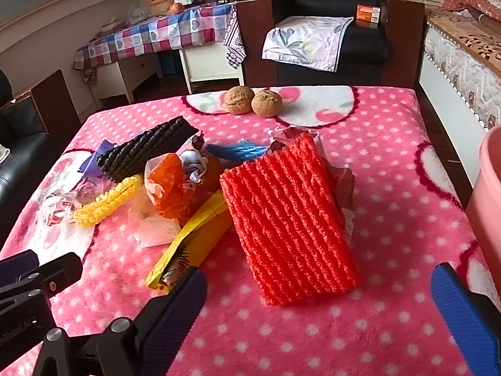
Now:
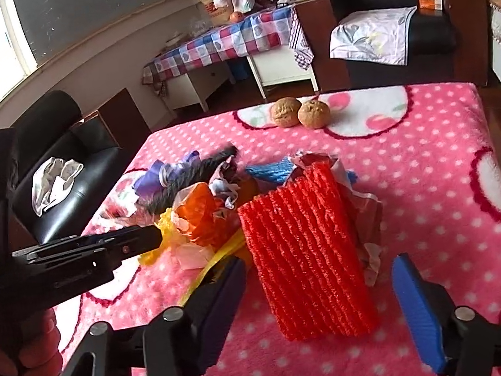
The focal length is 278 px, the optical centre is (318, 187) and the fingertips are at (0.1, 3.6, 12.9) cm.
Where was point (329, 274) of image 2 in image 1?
[315, 233]
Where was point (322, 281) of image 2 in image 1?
[308, 241]
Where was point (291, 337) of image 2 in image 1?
[275, 301]
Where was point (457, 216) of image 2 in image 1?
[407, 195]
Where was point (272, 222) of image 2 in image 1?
[258, 186]
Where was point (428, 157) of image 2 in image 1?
[376, 147]
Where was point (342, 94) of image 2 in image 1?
[292, 88]
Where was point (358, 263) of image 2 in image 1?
[339, 224]
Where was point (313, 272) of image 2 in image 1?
[298, 233]
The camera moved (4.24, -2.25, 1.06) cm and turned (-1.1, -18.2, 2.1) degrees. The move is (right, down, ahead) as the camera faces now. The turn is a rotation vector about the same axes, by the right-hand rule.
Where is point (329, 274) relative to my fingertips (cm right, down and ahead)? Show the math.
Match in image 1: (315, 233)
Lens distortion: small
Corrected for the turn = (315, 233) rotated by (1.1, 18.2, -2.1) degrees = (408, 228)
Disparity in x = 408 - 329 = 79 px
Pixels from centre = 408 - 318 = 90 px
Depth = (focal length * move right - pixels from centre * move ahead) / disparity = (278 * 4.24 - 90 * 1.06) / 79 = (1178.72 - 95.4) / 79 = 1083.32 / 79 = 13.7 cm
Right of the camera = (x - centre x) * depth / focal length = (329 - 318) * 13.7 / 278 = 0.5 cm
Down from the camera = (y - centre y) * depth / focal length = (274 - 187) * 13.7 / 278 = 4.3 cm
From the fingertips = (right, down, depth) - fingertips = (0.5, 4.3, 13.7) - (0.1, 3.6, 12.9) = (0.4, 0.7, 0.8) cm
Between the fingers? maybe
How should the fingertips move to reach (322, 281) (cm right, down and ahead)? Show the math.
Match in image 1: (308, 241)
Lens distortion: small
Corrected for the turn = (308, 241) rotated by (1.1, 18.2, -2.1) degrees = (400, 236)
Disparity in x = 400 - 322 = 78 px
Pixels from centre = 400 - 318 = 82 px
Depth = (focal length * move right - pixels from centre * move ahead) / disparity = (278 * 4.24 - 82 * 1.06) / 78 = (1178.72 - 86.92) / 78 = 1091.8 / 78 = 14.0 cm
Right of the camera ≈ 0.2 cm
Down from the camera ≈ 4.9 cm
From the fingertips = (right, down, depth) - fingertips = (0.2, 4.9, 14.0) - (0.1, 3.6, 12.9) = (0.1, 1.3, 1.1) cm
Between the fingers? maybe
